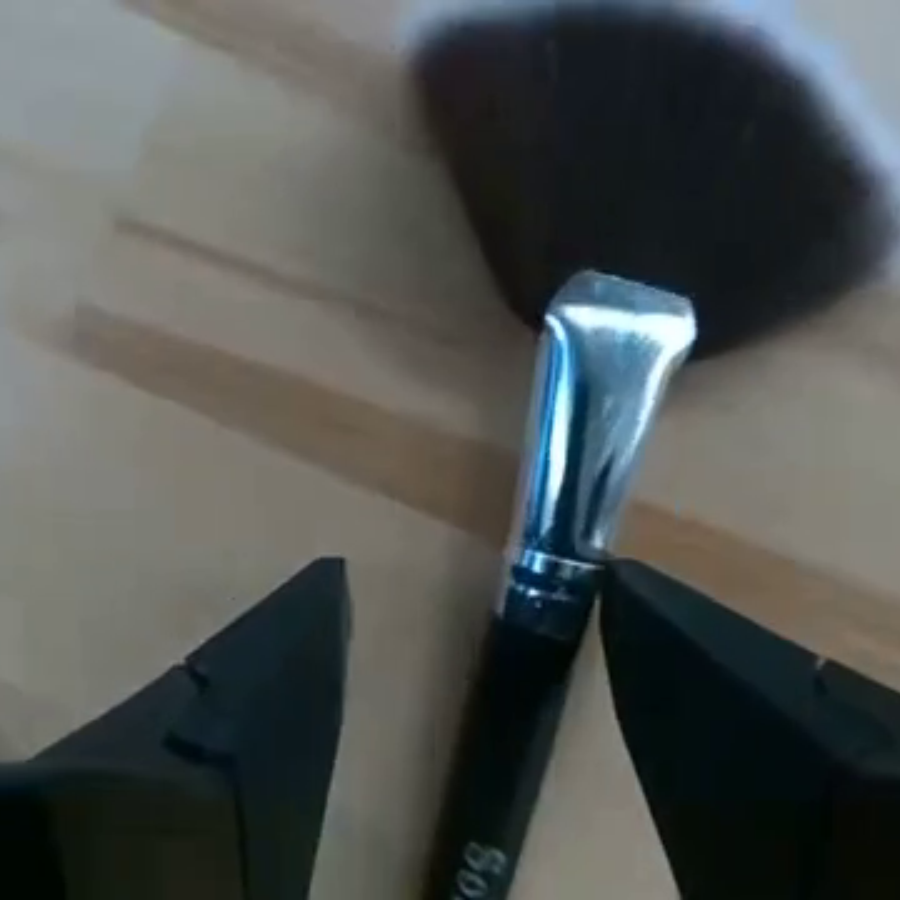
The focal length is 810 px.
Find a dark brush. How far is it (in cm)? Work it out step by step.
Pixel: (663, 163)
Edge pixels: (477, 232), (822, 85)
Size in pixels = √((822 - 477)² + (232 - 85)²) = 375 px
Real size ≈ 4.7 cm
Depth = focal length · real size / size in pixels = 810 · 4.7 / 375 = 10.2 cm
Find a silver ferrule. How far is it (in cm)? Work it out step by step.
Pixel: (621, 326)
Edge pixels: (508, 619), (637, 283)
Size in pixels = √((637 - 508)² + (619 - 283)²) = 360 px
Real size ≈ 4.4 cm
Depth = focal length · real size / size in pixels = 810 · 4.4 / 360 = 9.9 cm
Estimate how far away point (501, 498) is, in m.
0.11
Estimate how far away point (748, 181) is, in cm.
9.8
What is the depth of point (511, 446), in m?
0.10
